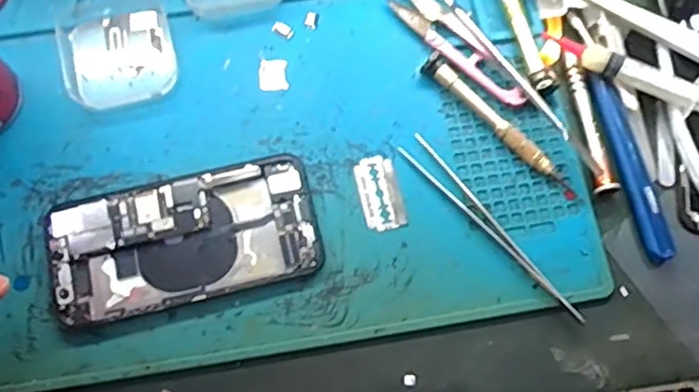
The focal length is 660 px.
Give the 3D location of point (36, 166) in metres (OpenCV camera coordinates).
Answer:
(-0.174, -0.016, 0.366)

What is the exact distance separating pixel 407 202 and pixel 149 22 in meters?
0.186

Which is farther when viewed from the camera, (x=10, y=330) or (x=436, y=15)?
(x=436, y=15)

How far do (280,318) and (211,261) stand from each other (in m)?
0.048

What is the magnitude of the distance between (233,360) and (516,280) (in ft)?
0.511

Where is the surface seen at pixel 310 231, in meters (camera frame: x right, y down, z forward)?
(-0.021, 0.020, 0.358)

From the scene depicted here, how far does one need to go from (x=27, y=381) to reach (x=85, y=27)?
0.201m

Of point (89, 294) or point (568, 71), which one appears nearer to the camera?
point (89, 294)

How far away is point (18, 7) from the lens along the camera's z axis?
1.288ft

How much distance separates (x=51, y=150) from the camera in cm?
36.9

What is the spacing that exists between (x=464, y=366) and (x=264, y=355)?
0.105 metres

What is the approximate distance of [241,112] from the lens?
380mm

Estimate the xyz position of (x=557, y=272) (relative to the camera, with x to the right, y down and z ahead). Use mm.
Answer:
(113, 41, 357)

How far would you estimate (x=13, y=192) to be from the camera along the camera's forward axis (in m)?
0.363

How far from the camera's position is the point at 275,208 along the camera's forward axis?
0.361 metres

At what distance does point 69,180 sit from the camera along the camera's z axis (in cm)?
36.5

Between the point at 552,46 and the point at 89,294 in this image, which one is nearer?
the point at 89,294

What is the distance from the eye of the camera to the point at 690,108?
36.6 centimetres

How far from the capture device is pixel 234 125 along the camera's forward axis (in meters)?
0.378

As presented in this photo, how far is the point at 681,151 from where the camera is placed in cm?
37.6

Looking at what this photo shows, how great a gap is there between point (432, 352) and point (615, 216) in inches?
5.07
